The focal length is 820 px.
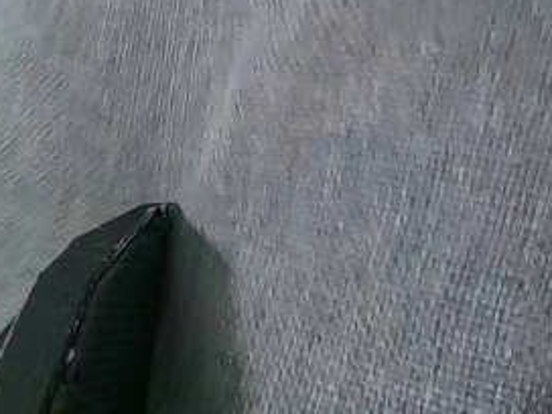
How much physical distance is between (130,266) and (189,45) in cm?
3.4

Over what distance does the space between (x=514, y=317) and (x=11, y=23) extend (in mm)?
89

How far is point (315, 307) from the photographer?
91 mm

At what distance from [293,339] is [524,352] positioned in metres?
0.025

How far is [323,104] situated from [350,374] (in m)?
0.031

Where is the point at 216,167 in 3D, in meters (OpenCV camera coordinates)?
(-0.007, -0.005, 0.106)

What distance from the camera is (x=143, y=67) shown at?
11.7cm

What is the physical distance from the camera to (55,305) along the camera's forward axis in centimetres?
8.6

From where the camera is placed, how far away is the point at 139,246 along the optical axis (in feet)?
0.323

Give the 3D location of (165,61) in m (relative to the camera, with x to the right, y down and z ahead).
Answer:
(-0.015, -0.020, 0.115)

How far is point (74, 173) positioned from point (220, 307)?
35mm

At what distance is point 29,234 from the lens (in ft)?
0.405

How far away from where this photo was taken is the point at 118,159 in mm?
117

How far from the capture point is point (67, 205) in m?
0.121

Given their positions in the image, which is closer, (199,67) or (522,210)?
(522,210)

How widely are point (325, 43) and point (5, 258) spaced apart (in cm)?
5.8

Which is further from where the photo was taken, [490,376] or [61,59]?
[61,59]

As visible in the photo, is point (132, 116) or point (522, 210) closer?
point (522, 210)

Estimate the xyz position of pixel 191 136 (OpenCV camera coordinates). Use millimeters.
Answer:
(-11, -9, 110)

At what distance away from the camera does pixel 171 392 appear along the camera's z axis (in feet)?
0.329

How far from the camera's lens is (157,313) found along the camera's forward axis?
10.3 centimetres
